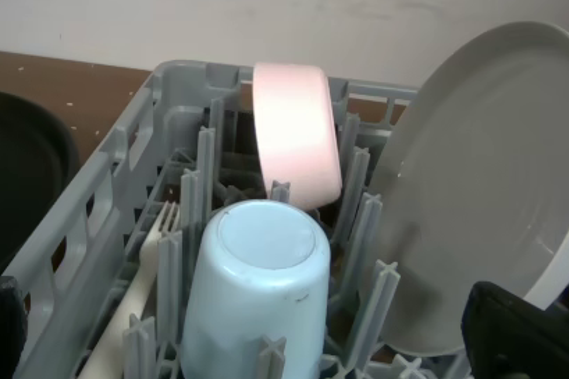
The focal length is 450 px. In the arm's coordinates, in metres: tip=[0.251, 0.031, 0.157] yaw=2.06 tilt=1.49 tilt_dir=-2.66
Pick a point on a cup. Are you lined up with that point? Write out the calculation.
Cup: pixel (259, 293)
Going straight down, the gripper lands: below the image
Error right in the image ~ 0.013 m
Error up in the image ~ 0.063 m
Image right, in the arm's axes = (cos(yaw), sin(yaw)) = (cos(2.06), sin(2.06)) = (-0.470, 0.883)
Image up, in the arm's axes = (-sin(yaw), cos(yaw)) = (-0.883, -0.470)
Move = error right * image right + error up * image up = 0.013 * (-0.470, 0.883) + 0.063 * (-0.883, -0.470) = (-0.062, -0.018) m
New position = tip + move = (0.251, 0.031) + (-0.062, -0.018) = (0.189, 0.013) m
Length of the move = sqrt((-0.062)**2 + (-0.018)**2) = 0.065 m
Lined up (within 0.02 m)? 0.065 >= 0.02, so no
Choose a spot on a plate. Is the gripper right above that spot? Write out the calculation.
Plate: pixel (494, 177)
Going straight down, the gripper lands: below the image
Error right in the image ~ 0.144 m
Error up in the image ~ 0.139 m
Image right, in the arm's axes = (cos(yaw), sin(yaw)) = (cos(2.06), sin(2.06)) = (-0.470, 0.883)
Image up, in the arm's axes = (-sin(yaw), cos(yaw)) = (-0.883, -0.470)
Move = error right * image right + error up * image up = 0.144 * (-0.470, 0.883) + 0.139 * (-0.883, -0.470) = (-0.190, 0.062) m
New position = tip + move = (0.251, 0.031) + (-0.190, 0.062) = (0.061, 0.093) m
Length of the move = sqrt((-0.190)**2 + 0.062**2) = 0.200 m
Lined up (within 0.02 m)? 0.200 >= 0.02, so no
